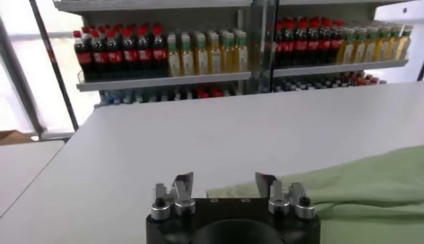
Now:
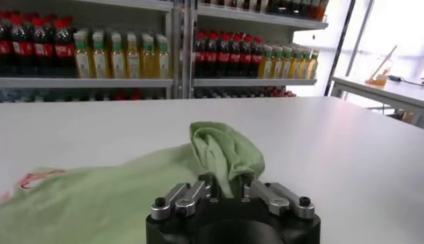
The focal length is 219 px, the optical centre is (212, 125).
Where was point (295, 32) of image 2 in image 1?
[378, 8]
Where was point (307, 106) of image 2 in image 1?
[414, 92]
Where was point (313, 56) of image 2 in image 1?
[405, 33]
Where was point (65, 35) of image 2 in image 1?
[161, 40]
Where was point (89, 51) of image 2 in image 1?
[178, 52]
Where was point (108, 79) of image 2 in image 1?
[195, 75]
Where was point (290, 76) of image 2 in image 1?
[374, 59]
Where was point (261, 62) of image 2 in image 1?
[341, 47]
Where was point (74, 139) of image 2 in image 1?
[212, 130]
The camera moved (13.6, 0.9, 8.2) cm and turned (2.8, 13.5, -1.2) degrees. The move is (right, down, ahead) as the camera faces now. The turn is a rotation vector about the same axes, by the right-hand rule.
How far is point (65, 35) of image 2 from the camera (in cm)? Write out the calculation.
Same point in image 1: (161, 40)
Lens distortion: small
Without the rotation = (161, 40) rotated by (-2.8, -13.5, 1.2) degrees = (106, 44)
Shift in x = 106 − 65 = 41 px
Pixels from centre = 106 − 212 = -106 px
Depth = (focal length × move right − pixels from centre × move ahead) ÷ shift = (219 × 13.6 − (-106) × 8.2) ÷ 41 = (2978.4 − (-869.2)) ÷ 41 = 3847.6 ÷ 41 = 93.8 cm
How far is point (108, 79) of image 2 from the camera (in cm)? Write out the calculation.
Same point in image 1: (195, 75)
Lens distortion: small
Without the rotation = (195, 75) rotated by (-2.8, -13.5, 1.2) degrees = (143, 83)
Shift in x = 143 − 108 = 35 px
Pixels from centre = 143 − 212 = -69 px
Depth = (focal length × move right − pixels from centre × move ahead) ÷ shift = (219 × 13.6 − (-69) × 8.2) ÷ 35 = (2978.4 − (-565.8)) ÷ 35 = 3544.2 ÷ 35 = 101.3 cm
